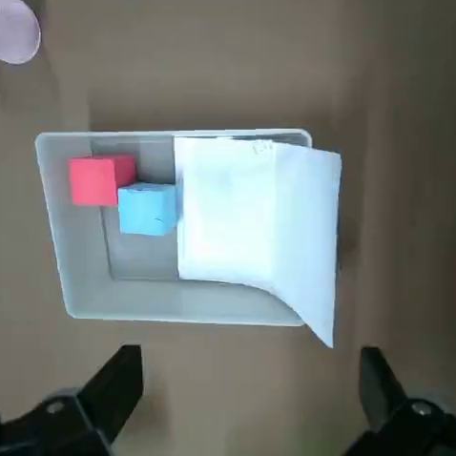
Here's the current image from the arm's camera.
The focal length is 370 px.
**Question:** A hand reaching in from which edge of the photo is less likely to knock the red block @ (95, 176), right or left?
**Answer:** right

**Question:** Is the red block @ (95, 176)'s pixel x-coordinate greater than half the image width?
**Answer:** no

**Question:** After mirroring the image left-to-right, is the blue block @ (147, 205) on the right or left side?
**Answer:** right

